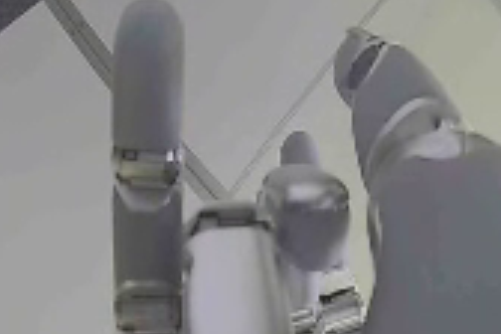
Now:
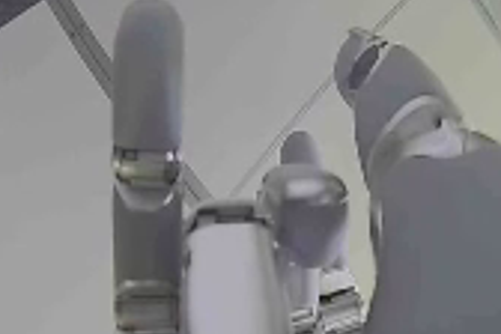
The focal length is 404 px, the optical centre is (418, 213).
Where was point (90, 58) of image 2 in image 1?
[91, 53]
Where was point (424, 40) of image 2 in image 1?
[424, 20]
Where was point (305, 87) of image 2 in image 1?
[308, 68]
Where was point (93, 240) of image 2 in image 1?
[104, 234]
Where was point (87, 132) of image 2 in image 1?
[93, 129]
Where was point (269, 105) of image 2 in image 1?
[273, 89]
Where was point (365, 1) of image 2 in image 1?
out of view
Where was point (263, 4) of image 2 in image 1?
out of view
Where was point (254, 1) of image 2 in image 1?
out of view
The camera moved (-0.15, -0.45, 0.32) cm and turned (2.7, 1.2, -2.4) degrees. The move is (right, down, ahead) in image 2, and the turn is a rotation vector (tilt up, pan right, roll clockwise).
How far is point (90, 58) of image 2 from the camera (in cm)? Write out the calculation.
Match in image 1: (91, 53)
Lens distortion: too large to triangulate
Depth by eye ≈ 93.2 cm
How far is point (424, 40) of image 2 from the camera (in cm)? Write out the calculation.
Match in image 1: (424, 20)
Lens distortion: too large to triangulate
Depth by eye ≈ 135.3 cm
